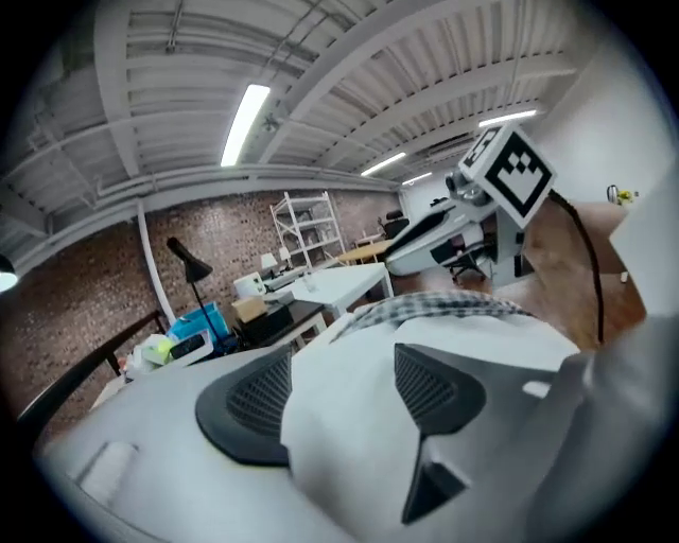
How far off is the point at (357, 162) from whoever took this picture? Tell me briefly.
Close to 397 centimeters.
Is the point at (463, 197) farther from the camera than the point at (421, 287), or is it the other way around? Tell me briefly.
The point at (421, 287) is the more distant one.
camera to the point at (382, 179) distance pls
Tell me briefly.
Roughly 456 centimeters from the viewpoint.
Pick the farther one: the point at (205, 283) or the point at (348, 180). Tell me briefly.
The point at (348, 180) is further away.
What's the camera's distance to the point at (484, 290)? Tell me briefly.
Looks like 153 centimeters.
